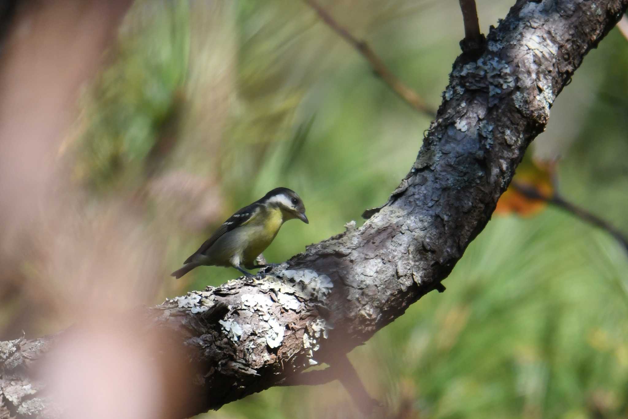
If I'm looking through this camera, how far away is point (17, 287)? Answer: Judging by eye, point (17, 287) is 39.9 cm from the camera.
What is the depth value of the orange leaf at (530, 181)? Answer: Along the camera's viewing axis, the orange leaf at (530, 181) is 56.4 cm out.
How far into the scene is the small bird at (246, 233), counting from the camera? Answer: The small bird at (246, 233) lies at roughly 58.2 cm from the camera.
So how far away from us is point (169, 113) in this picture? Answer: Looking through the camera, point (169, 113) is about 42.9 cm away.
